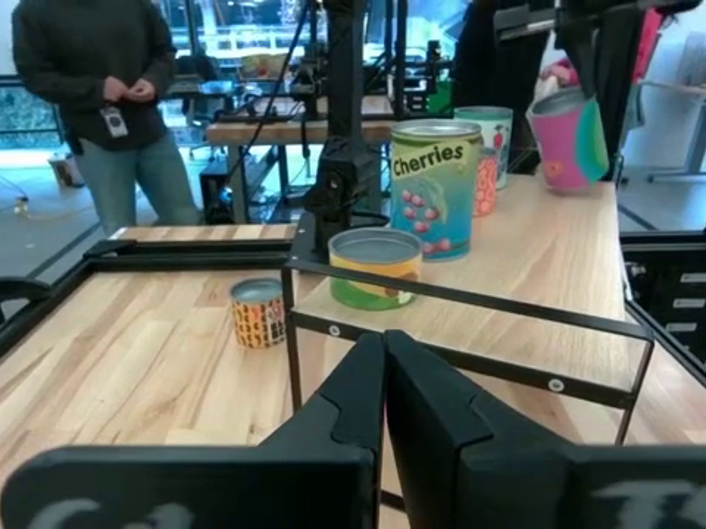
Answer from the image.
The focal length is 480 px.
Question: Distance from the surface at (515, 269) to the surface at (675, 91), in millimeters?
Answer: My estimate is 4117 millimeters.

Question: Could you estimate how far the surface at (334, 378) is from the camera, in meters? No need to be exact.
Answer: 0.08 meters.

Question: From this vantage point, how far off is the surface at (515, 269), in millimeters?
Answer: The surface at (515, 269) sits about 362 millimeters away.

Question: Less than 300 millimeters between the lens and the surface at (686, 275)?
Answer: No.

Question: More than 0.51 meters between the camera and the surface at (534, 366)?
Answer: No.

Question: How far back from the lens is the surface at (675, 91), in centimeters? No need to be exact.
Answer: About 357 centimeters from the camera.

